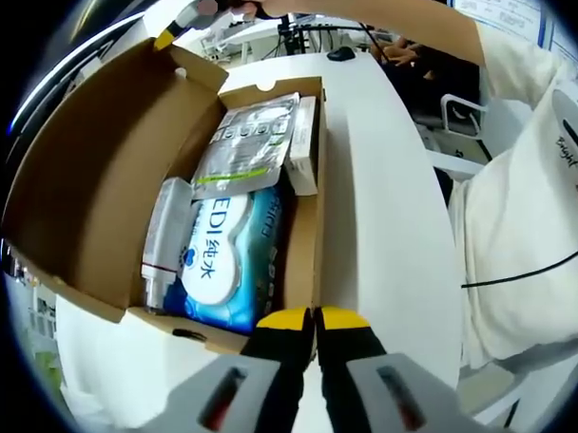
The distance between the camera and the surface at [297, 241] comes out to 20.8 cm.
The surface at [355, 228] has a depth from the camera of 20.9 cm.
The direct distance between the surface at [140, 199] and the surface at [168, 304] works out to 9.7 cm.
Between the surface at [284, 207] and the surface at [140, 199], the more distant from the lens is the surface at [284, 207].
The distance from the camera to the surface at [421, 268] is 17.1 cm.
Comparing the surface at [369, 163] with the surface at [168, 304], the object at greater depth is the surface at [369, 163].
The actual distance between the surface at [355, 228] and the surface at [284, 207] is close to 8.0 cm.
